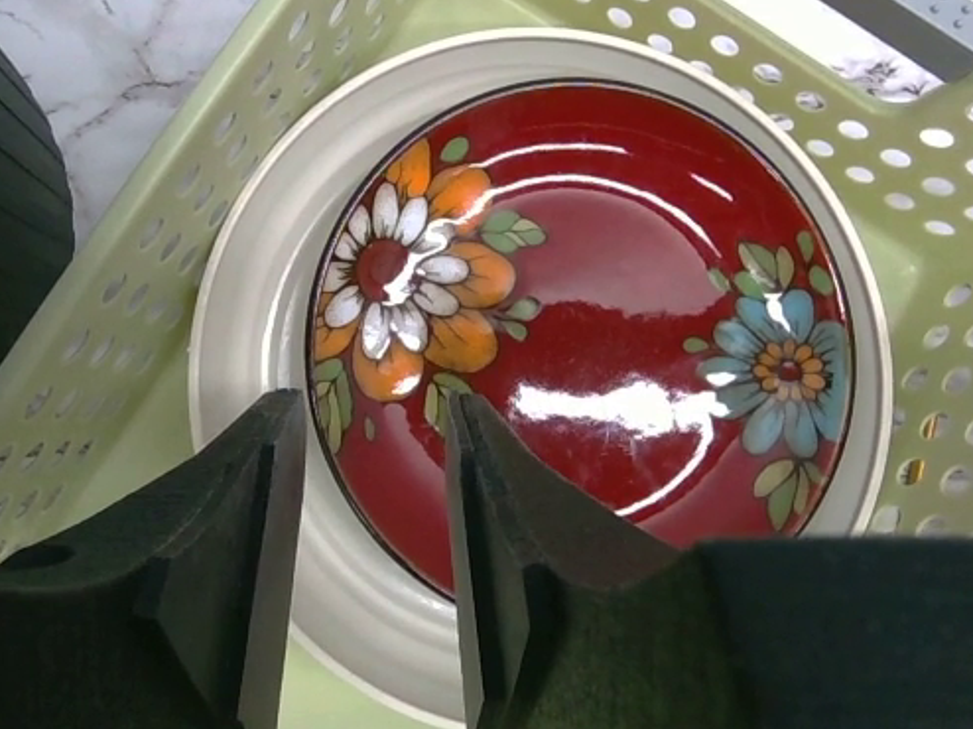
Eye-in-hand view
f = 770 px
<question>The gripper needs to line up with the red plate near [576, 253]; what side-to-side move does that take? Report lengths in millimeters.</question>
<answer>57 millimeters right</answer>
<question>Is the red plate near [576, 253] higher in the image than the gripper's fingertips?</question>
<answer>Yes</answer>
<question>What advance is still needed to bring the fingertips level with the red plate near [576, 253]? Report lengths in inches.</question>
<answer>Around 3.3 inches</answer>
